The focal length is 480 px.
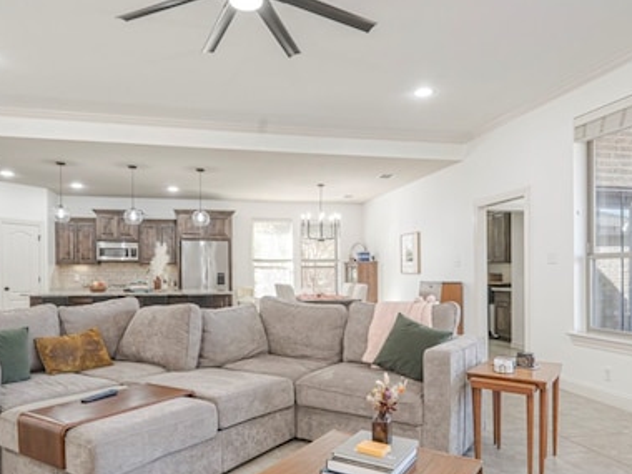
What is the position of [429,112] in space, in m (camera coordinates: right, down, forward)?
(1.28, -1.39, 5.46)

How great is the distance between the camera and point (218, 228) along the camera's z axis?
30.8 ft

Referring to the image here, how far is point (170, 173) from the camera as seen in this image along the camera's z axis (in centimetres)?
730

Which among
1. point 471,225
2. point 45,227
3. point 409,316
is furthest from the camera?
point 45,227

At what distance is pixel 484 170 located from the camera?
604cm

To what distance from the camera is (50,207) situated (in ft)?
29.2

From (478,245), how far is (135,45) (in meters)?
4.53

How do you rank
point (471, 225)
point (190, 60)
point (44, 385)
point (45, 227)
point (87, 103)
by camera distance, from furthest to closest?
point (45, 227)
point (471, 225)
point (87, 103)
point (190, 60)
point (44, 385)

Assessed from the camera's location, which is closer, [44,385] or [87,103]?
[44,385]

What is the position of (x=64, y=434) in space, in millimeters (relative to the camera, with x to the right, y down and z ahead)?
(-1117, 879, 2067)

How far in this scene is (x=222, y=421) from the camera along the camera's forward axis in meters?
2.61

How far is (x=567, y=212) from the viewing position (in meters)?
4.66

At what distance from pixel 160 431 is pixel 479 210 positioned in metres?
5.01

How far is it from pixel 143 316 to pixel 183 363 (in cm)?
56

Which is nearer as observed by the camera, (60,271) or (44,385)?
(44,385)

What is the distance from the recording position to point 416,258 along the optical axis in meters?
7.86

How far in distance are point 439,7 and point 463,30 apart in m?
0.41

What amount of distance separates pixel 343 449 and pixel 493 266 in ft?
23.3

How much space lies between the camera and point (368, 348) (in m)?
3.41

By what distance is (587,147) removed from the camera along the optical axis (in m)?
4.63

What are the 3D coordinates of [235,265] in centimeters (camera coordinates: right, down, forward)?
(-167, 60, 981)

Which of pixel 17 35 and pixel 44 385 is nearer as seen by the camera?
pixel 44 385

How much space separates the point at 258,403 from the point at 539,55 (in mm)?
3532
